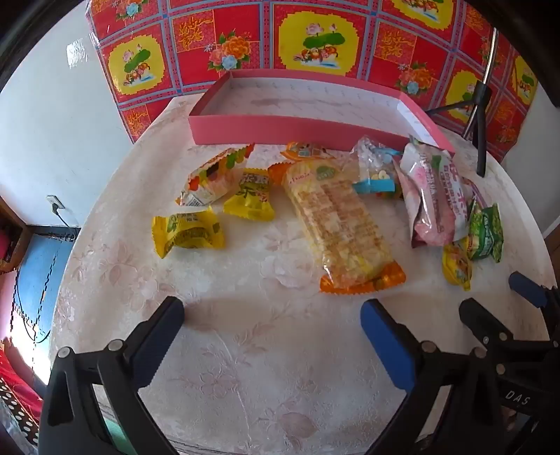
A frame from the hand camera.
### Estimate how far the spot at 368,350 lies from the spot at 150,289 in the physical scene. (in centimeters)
I get 13.3 cm.

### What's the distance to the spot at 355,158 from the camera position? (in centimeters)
Close to 14.3 cm.

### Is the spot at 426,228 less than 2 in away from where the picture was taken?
No

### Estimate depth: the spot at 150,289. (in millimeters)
That's 115 mm.

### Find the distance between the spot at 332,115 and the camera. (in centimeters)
Somewhere near 22.1 cm.

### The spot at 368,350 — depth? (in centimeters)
9.8 cm or so.

